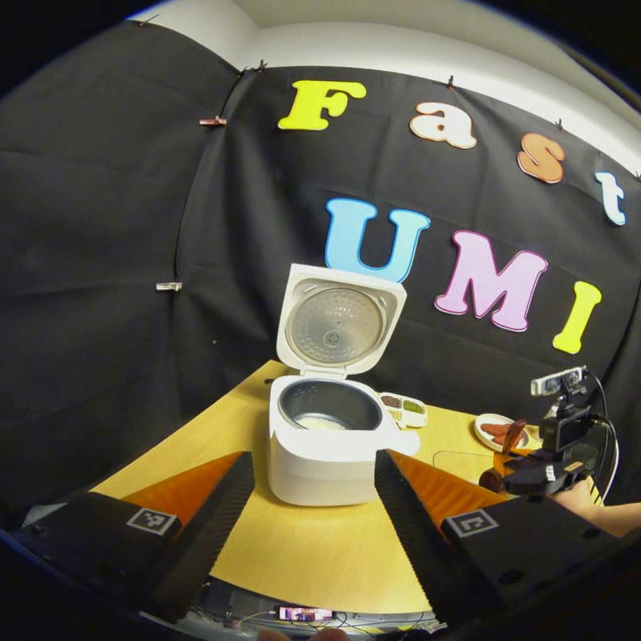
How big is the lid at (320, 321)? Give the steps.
True size ≈ 23.7 cm
Opposite edges: (281, 313), (390, 335)
Size in the image = √((390 - 281)² + (335 - 313)²) = 111 px
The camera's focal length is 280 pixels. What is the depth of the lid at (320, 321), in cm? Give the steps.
Depth = focal length · true size / size in the image = 280 · 23.7 / 111 = 59.8 cm
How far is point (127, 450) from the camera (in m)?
0.784
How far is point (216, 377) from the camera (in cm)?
105.0
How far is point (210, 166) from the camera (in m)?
0.837
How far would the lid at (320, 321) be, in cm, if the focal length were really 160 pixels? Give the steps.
Depth = focal length · true size / size in the image = 160 · 23.7 / 111 = 34.2 cm
